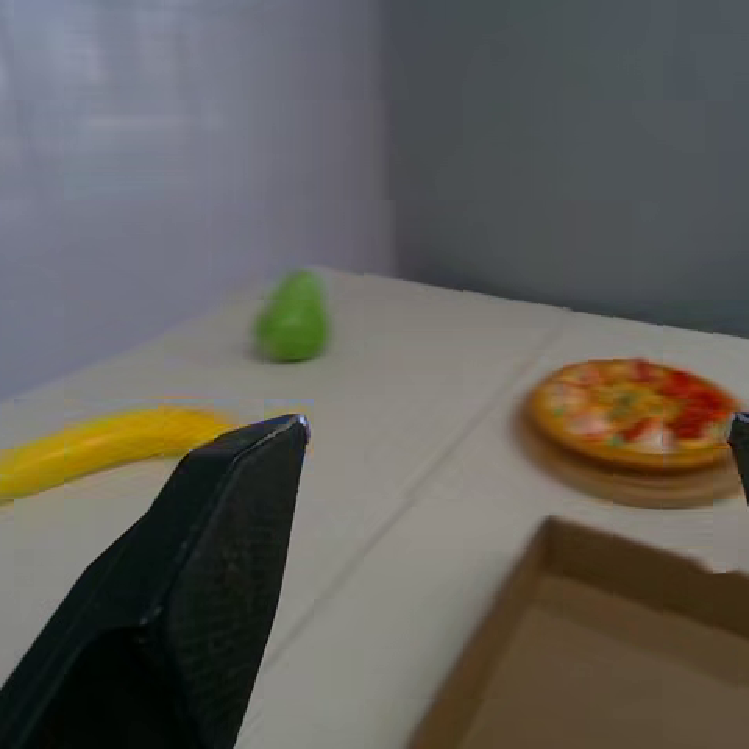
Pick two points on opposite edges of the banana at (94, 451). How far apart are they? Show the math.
True size ≈ 3.6 cm
Edge pixels: (87, 422), (100, 471)
Size in the image = sqrt((100 - 87)^2 + (471 - 422)^2) = 51 px
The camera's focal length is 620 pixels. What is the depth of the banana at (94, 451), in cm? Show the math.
Distance from the camera = focal length * true size / size in the image = 620 * 3.6 / 51 = 43.8 cm
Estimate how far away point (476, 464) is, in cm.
46.5
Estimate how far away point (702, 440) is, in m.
0.447
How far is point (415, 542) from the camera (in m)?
0.387
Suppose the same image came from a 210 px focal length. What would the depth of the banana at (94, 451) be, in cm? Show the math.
Distance from the camera = focal length * true size / size in the image = 210 * 3.6 / 51 = 14.8 cm
